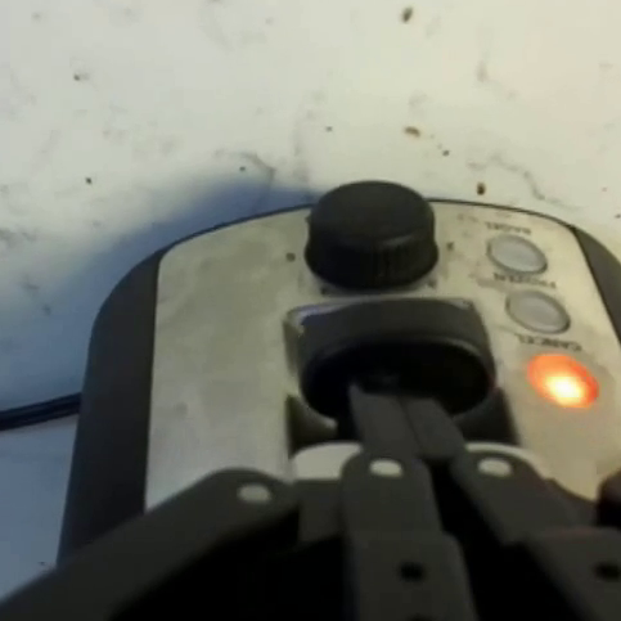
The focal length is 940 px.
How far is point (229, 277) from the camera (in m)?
0.210
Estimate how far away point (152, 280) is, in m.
0.222
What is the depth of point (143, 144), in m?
0.240
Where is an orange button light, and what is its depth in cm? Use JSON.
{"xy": [562, 381], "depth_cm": 17.8}
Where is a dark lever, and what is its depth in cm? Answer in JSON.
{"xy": [396, 331], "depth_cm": 18.5}
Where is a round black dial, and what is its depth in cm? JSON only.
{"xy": [373, 235], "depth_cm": 19.2}
